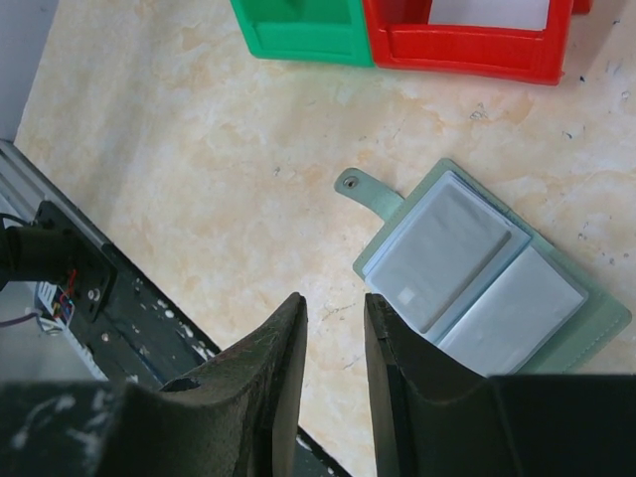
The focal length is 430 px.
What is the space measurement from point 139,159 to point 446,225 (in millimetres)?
364

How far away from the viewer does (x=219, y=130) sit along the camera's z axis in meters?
0.420

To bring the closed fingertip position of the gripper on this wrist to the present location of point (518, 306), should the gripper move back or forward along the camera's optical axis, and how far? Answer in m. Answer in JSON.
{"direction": "forward", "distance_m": 0.093}

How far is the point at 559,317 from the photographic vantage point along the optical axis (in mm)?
231

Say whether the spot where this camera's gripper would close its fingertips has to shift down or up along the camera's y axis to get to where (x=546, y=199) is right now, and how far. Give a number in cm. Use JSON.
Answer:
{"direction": "up", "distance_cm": 4.5}

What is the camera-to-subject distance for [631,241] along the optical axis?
222 millimetres

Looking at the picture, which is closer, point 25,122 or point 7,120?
point 25,122

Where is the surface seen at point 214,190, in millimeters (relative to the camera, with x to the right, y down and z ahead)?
(-98, -46, 417)

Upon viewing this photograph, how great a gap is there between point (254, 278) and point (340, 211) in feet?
0.332

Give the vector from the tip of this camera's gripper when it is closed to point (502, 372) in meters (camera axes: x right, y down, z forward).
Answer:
(0.100, 0.055, 0.090)

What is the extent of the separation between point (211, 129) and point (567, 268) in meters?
0.336

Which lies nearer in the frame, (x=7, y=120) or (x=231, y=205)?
(x=231, y=205)

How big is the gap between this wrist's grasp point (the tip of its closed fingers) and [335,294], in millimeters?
182

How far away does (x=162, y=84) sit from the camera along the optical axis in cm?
48.0

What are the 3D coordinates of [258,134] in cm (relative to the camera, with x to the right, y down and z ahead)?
(-5.2, -9.3, 39.0)

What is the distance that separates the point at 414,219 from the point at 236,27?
0.901 feet

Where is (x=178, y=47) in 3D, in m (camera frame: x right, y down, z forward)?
(-0.149, -0.205, 0.471)

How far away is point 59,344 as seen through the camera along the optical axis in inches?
21.42

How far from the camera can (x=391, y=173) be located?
310 mm

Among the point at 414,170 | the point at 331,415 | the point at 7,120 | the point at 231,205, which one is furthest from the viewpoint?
the point at 7,120

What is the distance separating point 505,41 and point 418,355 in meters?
0.209

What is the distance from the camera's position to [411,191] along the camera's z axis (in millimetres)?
300

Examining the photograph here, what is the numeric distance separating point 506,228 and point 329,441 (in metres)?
0.202

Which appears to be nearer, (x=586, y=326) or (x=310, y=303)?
(x=586, y=326)

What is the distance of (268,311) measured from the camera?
0.365 m

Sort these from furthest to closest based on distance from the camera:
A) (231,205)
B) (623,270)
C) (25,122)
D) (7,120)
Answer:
(7,120)
(25,122)
(231,205)
(623,270)

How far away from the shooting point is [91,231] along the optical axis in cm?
53.1
